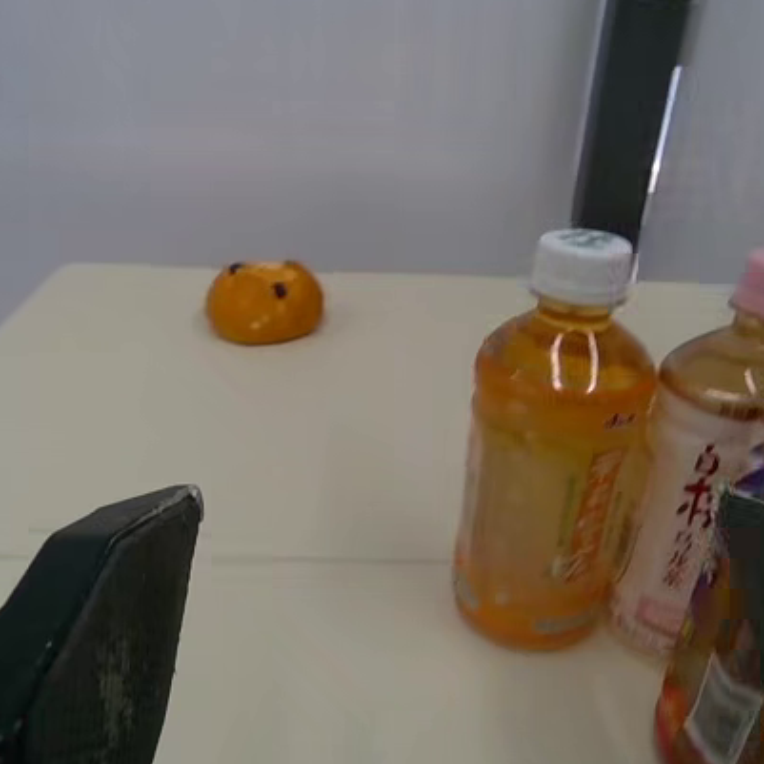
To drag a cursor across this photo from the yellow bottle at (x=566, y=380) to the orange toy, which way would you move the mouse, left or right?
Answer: left
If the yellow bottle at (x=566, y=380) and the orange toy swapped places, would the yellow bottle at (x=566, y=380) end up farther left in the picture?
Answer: yes
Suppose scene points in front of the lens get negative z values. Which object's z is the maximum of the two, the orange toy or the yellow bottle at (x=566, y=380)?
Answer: the yellow bottle
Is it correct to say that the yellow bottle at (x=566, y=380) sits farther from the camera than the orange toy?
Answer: no
